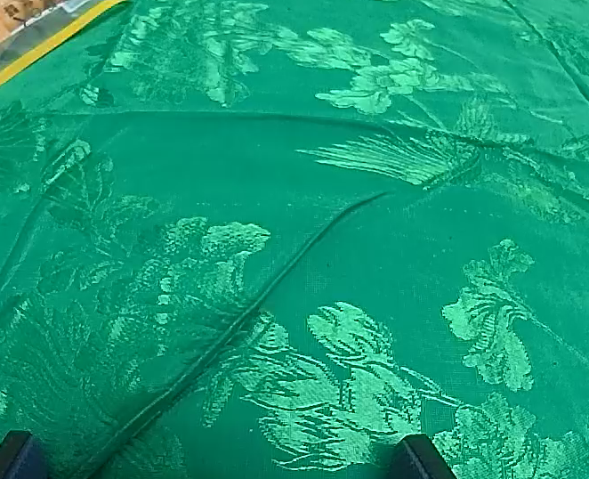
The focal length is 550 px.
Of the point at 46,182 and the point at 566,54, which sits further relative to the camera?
the point at 566,54

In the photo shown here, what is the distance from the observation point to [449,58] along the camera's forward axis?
269mm

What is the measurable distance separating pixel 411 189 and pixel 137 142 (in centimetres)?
9.9

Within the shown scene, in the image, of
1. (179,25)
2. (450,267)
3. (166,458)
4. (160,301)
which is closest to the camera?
(166,458)

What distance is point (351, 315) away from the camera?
14.7 cm

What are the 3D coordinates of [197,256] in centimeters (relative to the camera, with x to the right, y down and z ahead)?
(-2.8, 0.5, 15.6)

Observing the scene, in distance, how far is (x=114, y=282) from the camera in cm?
14.6

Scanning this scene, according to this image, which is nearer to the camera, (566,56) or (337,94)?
(337,94)

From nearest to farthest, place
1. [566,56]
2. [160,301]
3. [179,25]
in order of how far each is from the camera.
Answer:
[160,301] → [179,25] → [566,56]

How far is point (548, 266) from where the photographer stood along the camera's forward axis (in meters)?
0.169

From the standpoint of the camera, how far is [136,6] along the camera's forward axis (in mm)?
281

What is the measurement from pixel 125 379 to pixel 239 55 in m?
0.169

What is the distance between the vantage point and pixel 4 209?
0.162 metres

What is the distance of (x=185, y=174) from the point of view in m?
0.181

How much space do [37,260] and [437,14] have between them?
0.903ft

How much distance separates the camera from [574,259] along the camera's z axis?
0.569 ft

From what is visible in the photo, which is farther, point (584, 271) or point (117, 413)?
point (584, 271)

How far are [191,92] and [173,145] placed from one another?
3.8 cm

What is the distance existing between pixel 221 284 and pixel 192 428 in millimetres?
44

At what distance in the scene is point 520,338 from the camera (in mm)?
148

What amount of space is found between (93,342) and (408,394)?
0.268ft

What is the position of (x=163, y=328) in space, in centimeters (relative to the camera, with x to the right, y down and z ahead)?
(-3.4, 2.3, 13.8)

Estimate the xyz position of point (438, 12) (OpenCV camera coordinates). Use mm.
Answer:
(93, -143, 318)
